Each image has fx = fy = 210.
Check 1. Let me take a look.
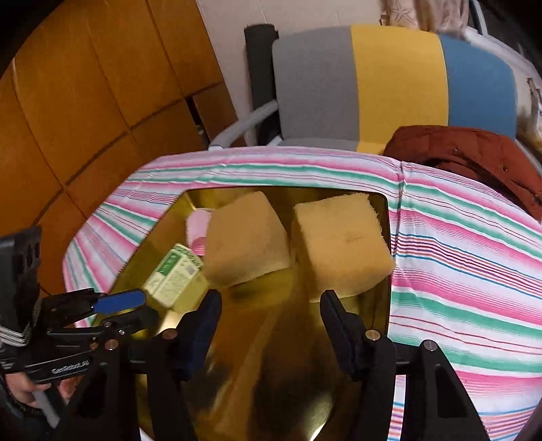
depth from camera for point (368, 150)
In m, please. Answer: 0.677 m
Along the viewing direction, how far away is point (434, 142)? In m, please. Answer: 0.303 m
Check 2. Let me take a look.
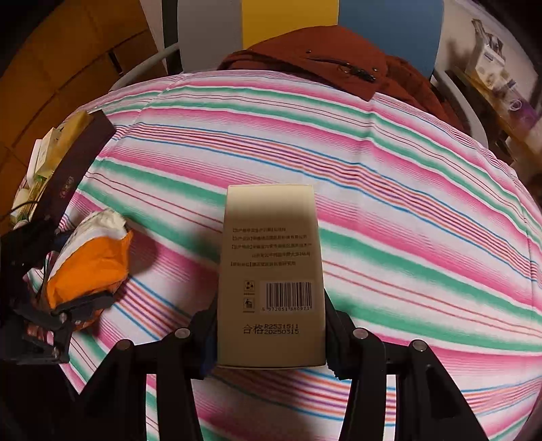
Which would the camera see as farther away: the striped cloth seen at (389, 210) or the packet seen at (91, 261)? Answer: the striped cloth
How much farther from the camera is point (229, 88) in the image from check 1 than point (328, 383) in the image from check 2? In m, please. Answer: 1.008 m
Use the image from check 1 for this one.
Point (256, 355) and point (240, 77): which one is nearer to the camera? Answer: point (256, 355)
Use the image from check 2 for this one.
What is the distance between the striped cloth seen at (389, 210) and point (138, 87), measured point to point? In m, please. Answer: 0.567 m
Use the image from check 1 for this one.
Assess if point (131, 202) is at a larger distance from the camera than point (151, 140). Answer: no
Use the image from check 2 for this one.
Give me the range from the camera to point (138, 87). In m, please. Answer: 0.328 m
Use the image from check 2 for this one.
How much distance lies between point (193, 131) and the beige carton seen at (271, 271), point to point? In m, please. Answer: 0.205 m
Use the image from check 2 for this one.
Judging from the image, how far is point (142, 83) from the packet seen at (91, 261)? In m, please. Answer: 0.517 m
